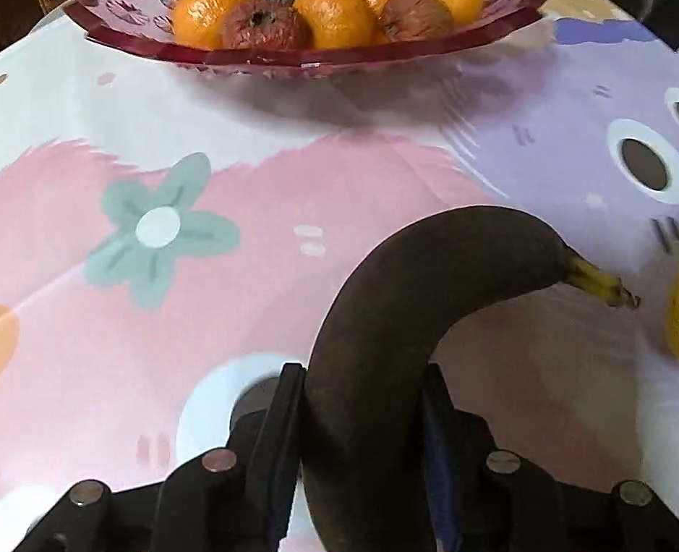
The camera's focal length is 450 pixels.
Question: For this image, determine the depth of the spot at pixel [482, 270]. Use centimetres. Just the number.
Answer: 11.2

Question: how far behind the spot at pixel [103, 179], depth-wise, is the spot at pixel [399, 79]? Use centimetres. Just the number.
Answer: 3.4

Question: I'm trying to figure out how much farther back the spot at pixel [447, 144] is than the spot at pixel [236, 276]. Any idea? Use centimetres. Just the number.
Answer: 3.4

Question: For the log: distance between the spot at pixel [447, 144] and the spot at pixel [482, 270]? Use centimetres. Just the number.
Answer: 12.1

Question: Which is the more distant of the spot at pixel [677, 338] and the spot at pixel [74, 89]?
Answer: spot at pixel [74, 89]

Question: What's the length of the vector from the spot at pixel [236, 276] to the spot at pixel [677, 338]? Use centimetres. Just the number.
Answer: 16.9

